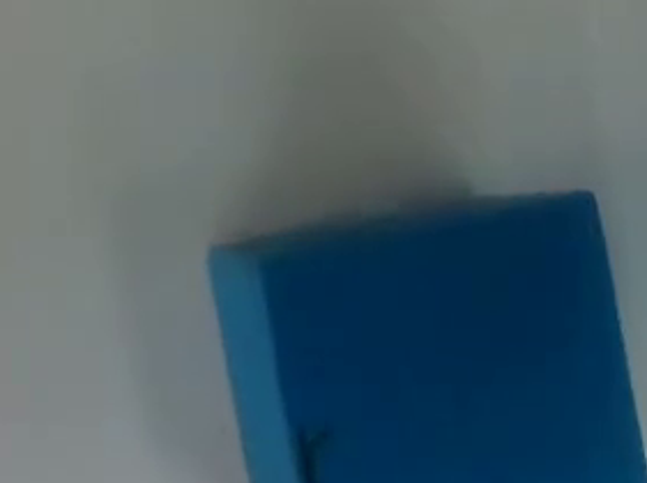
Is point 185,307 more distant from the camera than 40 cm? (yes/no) No.
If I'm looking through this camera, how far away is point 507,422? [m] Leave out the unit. 0.190
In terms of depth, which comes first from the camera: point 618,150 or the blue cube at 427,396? blue cube at 427,396
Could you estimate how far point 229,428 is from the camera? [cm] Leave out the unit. 23.3
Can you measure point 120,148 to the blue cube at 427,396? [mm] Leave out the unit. 72
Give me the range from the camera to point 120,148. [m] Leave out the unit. 0.230
